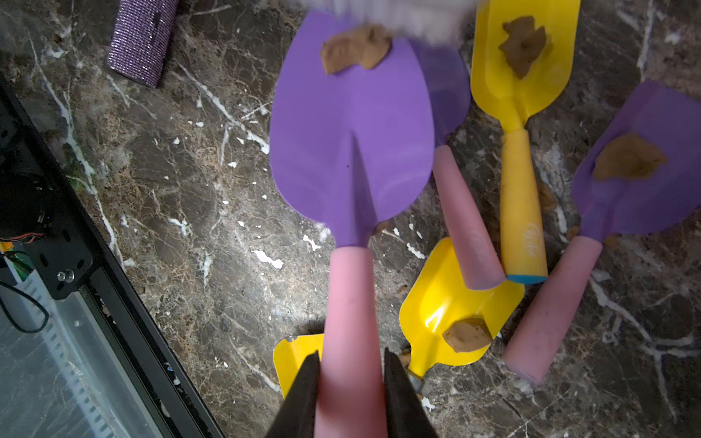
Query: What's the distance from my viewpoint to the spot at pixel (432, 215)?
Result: approx. 206 mm
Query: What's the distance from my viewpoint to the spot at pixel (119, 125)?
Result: approx. 266 mm
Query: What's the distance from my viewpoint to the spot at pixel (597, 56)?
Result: approx. 186 mm
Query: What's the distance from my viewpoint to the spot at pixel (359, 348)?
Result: approx. 74 mm
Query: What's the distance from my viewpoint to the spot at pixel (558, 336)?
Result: approx. 163 mm
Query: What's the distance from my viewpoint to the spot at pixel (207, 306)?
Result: approx. 243 mm
